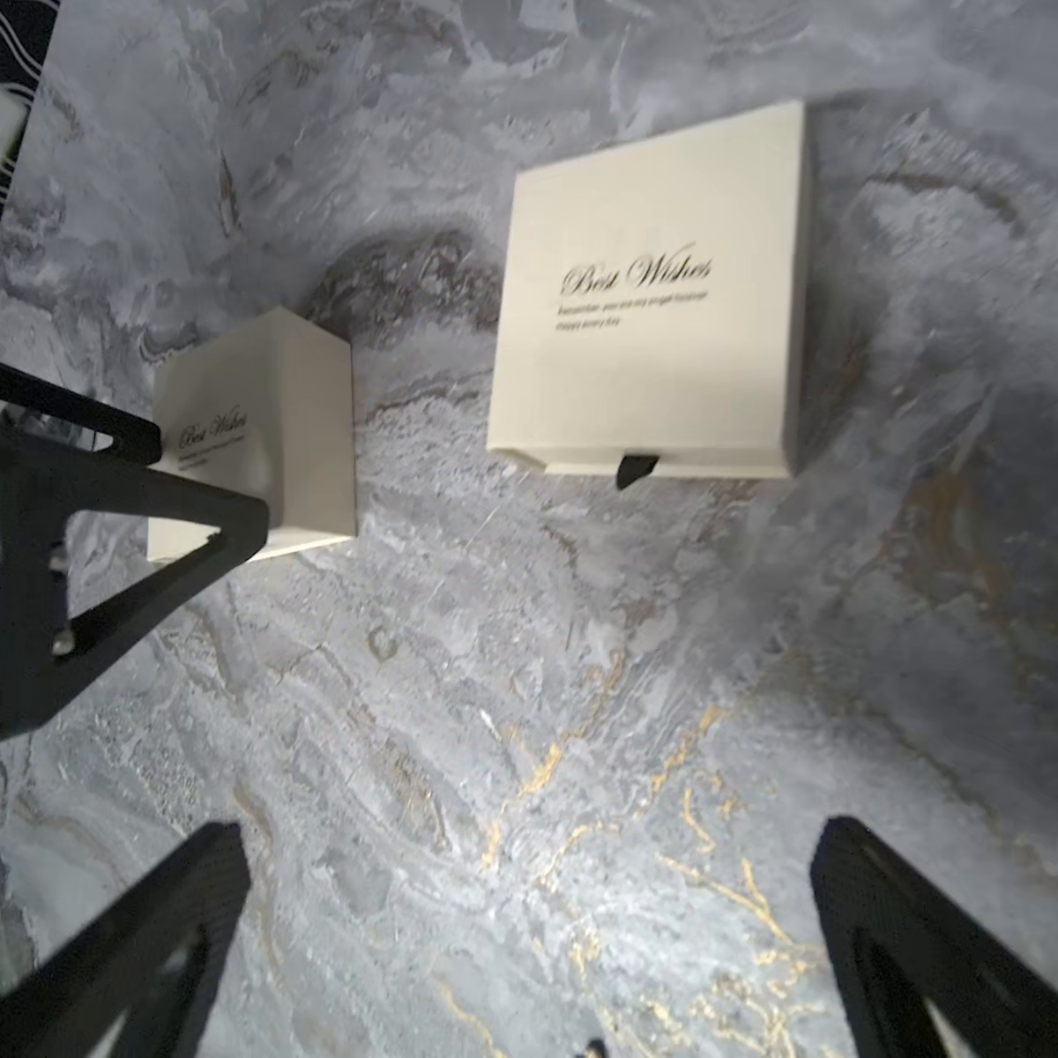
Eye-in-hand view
[request] gripper aperture needed for the cream drawer-style jewelry box seen at (659, 233)?
[reply] About 0.081 meters.
